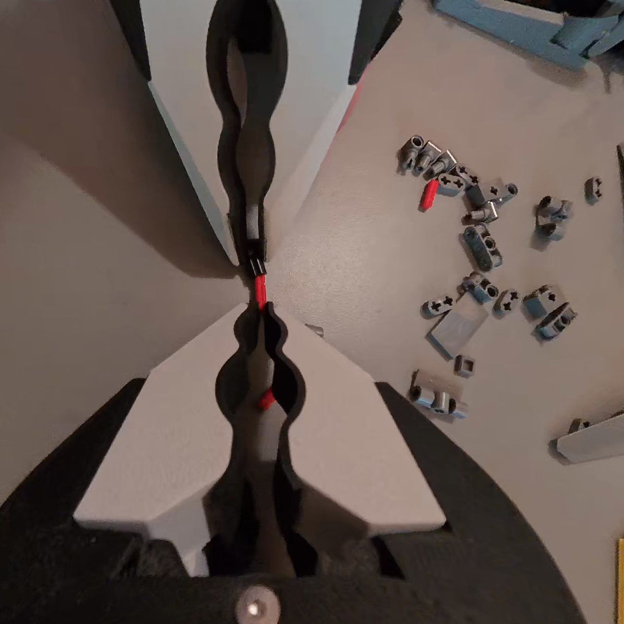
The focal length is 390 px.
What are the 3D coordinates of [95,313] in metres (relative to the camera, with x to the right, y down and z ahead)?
(-0.079, 0.001, 0.131)

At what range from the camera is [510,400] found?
0.19 metres

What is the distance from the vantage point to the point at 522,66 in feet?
0.85

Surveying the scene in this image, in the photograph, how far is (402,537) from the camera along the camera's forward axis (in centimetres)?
6.2

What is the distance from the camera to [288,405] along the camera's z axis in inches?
4.12

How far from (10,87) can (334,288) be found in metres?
0.15

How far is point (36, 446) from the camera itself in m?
0.11

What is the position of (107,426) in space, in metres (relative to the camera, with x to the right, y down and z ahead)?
(-0.043, 0.024, 0.074)

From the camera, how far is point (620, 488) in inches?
7.88

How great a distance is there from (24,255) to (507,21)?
0.28 m

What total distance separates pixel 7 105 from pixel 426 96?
19.5 centimetres

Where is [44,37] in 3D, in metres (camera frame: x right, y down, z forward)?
(-0.109, -0.109, 0.152)

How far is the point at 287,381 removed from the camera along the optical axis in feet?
0.34

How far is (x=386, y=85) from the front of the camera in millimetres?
215

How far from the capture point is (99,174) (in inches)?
5.72
